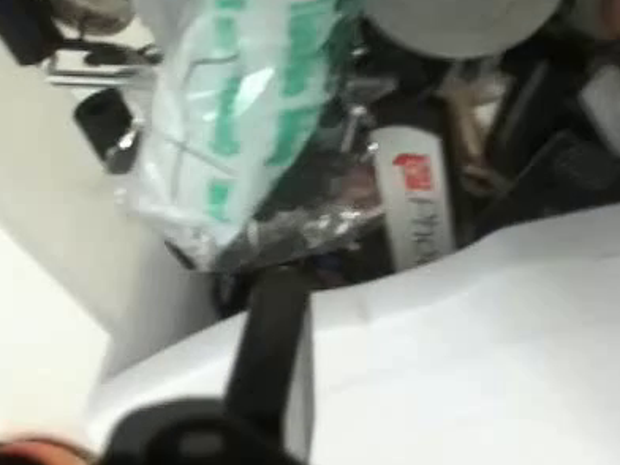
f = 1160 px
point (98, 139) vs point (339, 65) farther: Point (98, 139)
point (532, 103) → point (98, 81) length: 98 mm
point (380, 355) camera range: 244 mm
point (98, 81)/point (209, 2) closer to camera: Point (209, 2)
